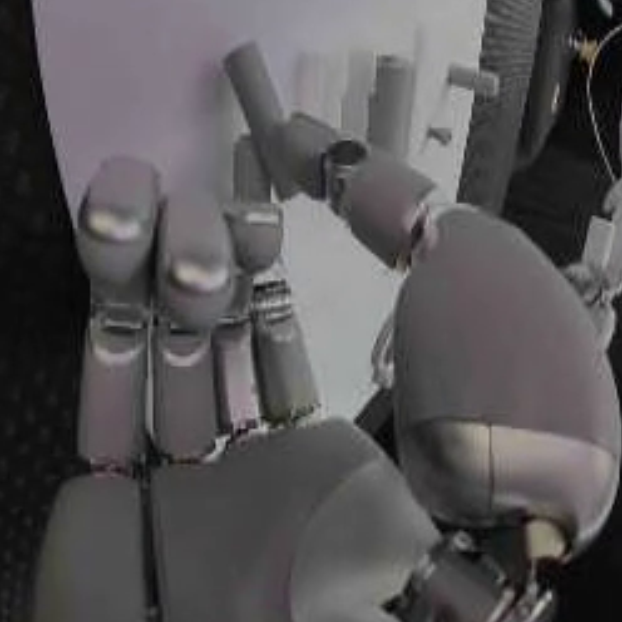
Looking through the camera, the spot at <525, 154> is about 109 cm away.
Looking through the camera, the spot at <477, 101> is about 33 cm away.
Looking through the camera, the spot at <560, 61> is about 97 cm away.
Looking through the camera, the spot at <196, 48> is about 11 cm away.
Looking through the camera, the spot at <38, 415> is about 12 cm away.
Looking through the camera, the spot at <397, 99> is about 16 cm away.
